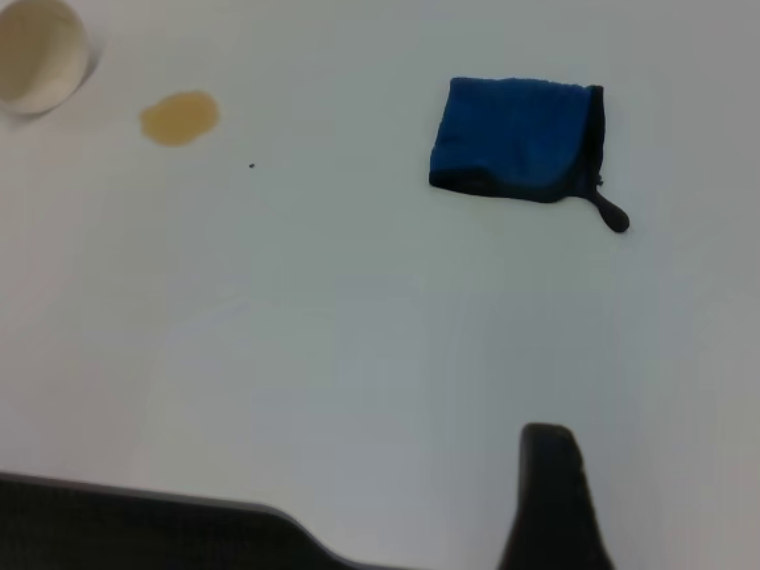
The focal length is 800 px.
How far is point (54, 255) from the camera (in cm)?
55.8
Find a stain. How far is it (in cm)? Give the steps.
Pixel: (180, 118)
Edge pixels: (147, 135), (214, 101)
Apparent size = √((214 − 147)² + (135 − 101)²) = 75 px
Physical size ≈ 5.7 cm
Depth = focal length × physical size / apparent size = 800 × 5.7 / 75 = 60.8 cm
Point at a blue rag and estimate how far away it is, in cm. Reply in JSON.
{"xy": [523, 140], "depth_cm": 59.5}
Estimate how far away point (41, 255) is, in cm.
55.8
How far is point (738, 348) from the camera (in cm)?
51.7
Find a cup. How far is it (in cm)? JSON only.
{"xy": [42, 36], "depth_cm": 63.4}
